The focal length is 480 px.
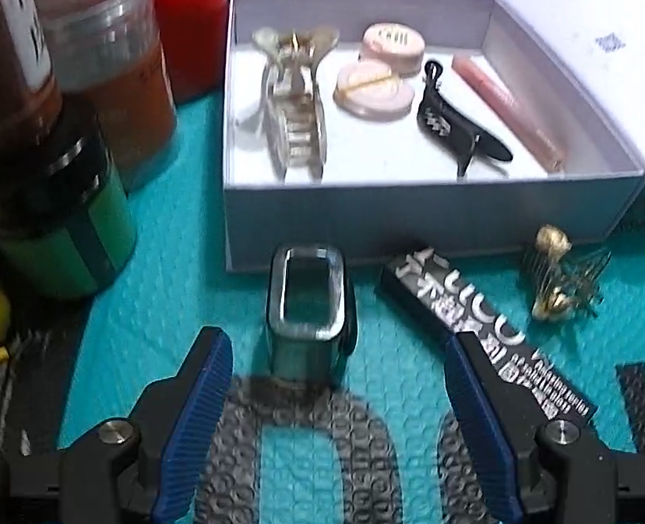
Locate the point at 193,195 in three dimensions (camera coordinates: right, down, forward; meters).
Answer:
(-0.073, -0.036, 0.261)

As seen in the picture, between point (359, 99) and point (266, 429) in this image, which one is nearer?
point (266, 429)

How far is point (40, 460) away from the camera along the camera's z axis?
0.074m

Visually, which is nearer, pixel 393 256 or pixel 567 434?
pixel 567 434

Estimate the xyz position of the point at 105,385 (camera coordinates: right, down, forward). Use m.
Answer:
(-0.095, 0.056, 0.192)

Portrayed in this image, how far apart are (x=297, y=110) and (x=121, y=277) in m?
0.139

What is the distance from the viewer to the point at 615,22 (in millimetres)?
274

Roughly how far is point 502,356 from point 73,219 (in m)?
0.191

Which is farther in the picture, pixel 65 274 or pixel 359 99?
pixel 359 99

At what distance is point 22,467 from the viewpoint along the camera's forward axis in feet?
0.233

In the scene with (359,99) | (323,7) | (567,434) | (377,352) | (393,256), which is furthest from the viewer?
(323,7)

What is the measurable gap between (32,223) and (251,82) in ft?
0.664

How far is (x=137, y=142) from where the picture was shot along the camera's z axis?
240 millimetres

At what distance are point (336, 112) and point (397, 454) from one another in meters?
0.219

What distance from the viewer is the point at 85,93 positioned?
201 mm

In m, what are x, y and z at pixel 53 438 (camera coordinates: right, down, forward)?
(-0.117, 0.080, 0.175)

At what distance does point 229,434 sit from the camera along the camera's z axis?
0.185m

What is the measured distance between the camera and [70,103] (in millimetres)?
186

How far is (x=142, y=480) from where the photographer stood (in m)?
0.073

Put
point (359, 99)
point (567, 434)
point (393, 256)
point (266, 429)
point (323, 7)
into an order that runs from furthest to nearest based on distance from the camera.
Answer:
point (323, 7)
point (359, 99)
point (393, 256)
point (266, 429)
point (567, 434)

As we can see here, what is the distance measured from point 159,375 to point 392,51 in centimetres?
27.3

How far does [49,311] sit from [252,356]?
0.107m

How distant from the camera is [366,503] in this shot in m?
0.171
